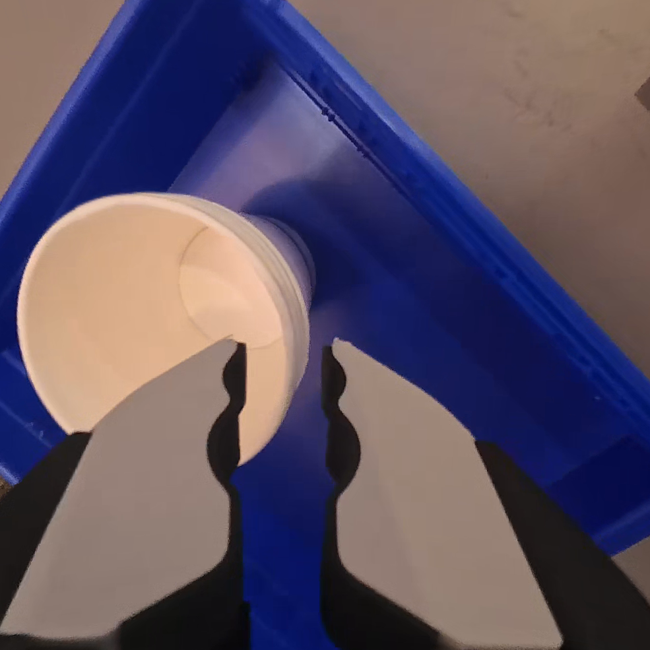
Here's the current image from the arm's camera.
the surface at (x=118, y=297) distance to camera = 0.178 metres
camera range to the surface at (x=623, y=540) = 0.250 metres
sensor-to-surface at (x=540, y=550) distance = 0.073 metres
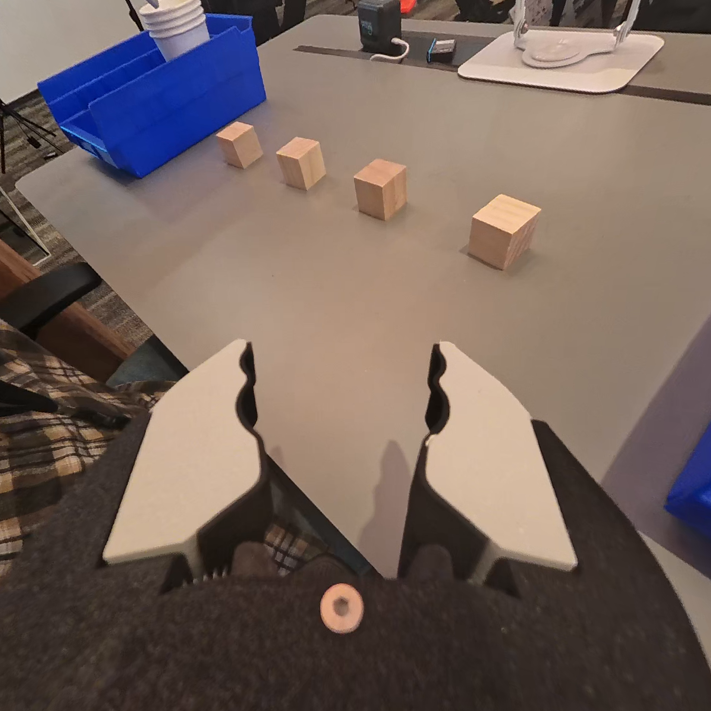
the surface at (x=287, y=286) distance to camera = 0.347 metres
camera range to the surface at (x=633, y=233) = 0.314 metres
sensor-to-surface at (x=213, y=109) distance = 0.556 metres
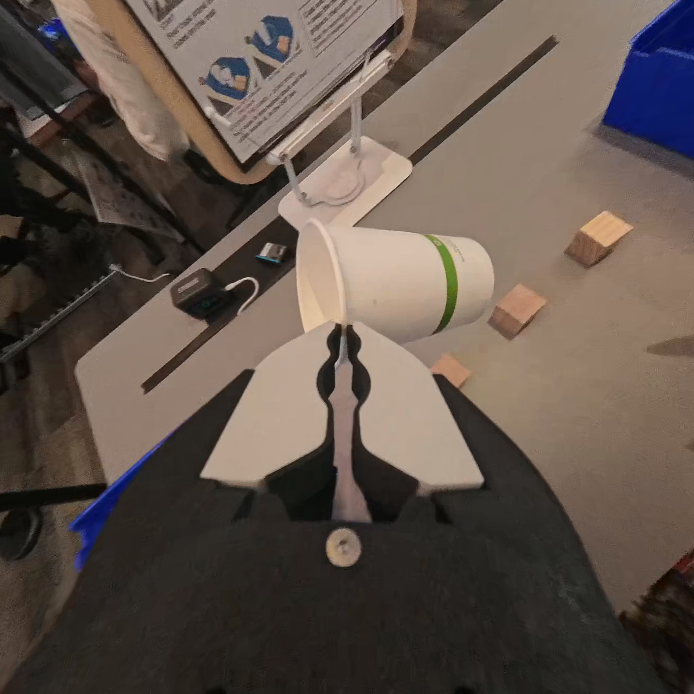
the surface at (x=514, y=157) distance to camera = 0.468 metres
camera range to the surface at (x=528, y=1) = 0.574 metres
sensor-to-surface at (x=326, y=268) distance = 0.160 metres
